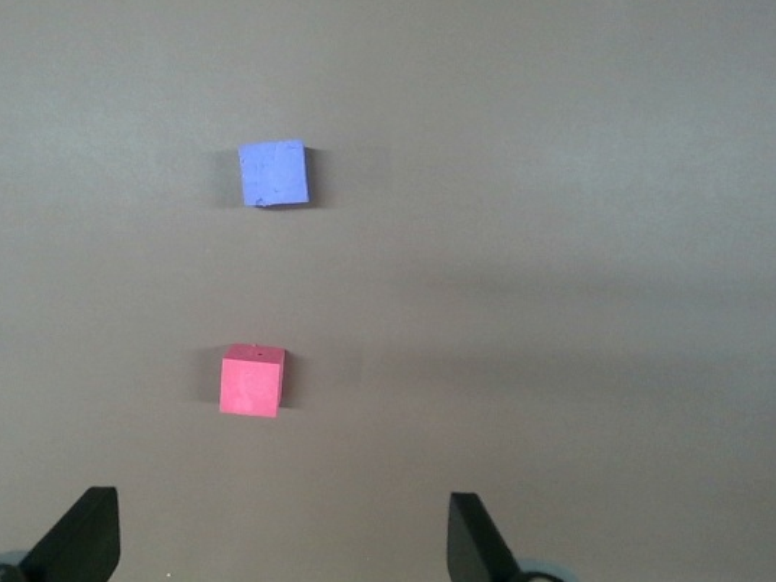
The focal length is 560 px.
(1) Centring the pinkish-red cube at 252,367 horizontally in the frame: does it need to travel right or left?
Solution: right
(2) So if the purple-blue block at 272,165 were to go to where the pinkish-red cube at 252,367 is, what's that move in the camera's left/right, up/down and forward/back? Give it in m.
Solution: left: 0.024 m; down: 0.198 m; forward: 0.040 m
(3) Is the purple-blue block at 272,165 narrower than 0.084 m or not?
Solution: yes
